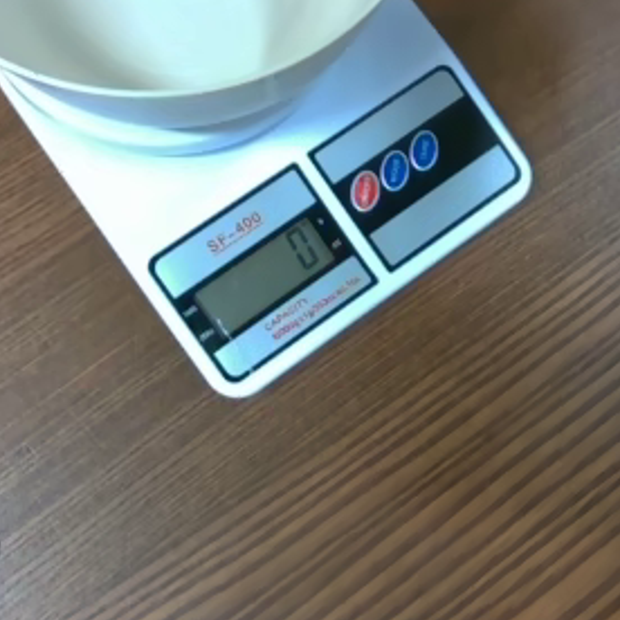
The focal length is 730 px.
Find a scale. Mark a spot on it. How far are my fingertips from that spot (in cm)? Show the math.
Where the fingertips would meet: pixel (341, 550), depth ≈ 9.5 cm
Scale: pixel (272, 232), depth ≈ 27.2 cm
Forward = object depth - fingertip depth = 27.2 - 9.5 = 17.7 cm
Right of the fingertips ≈ -2.7 cm
Down from the fingertips ≈ -5.6 cm
Distance = sqrt(forward^2 + right^2 + down^2) = sqrt(17.7^2 + (-2.7)^2 + (-5.6)^2) = 18.8 cm
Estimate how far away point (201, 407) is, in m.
0.28
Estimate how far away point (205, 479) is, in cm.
27.7
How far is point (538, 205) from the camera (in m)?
0.30
